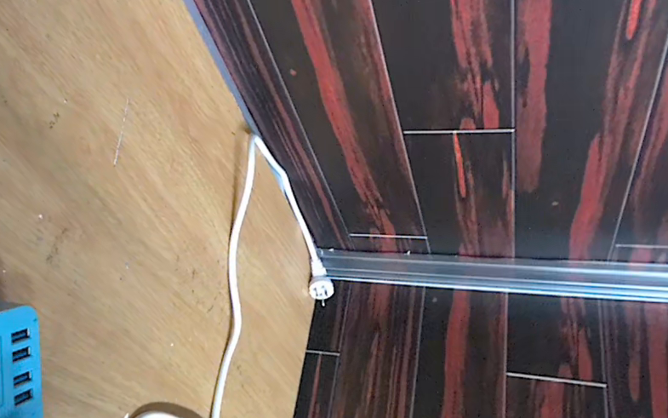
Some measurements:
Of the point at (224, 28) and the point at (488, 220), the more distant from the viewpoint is the point at (488, 220).
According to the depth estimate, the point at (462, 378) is 32 in from the camera.
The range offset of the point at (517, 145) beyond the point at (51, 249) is 11 in.
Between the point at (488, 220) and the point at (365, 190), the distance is 6 in.
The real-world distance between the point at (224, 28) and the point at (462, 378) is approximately 21 in.
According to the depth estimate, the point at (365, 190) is 29 in from the camera.
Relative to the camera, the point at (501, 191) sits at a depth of 28 in.
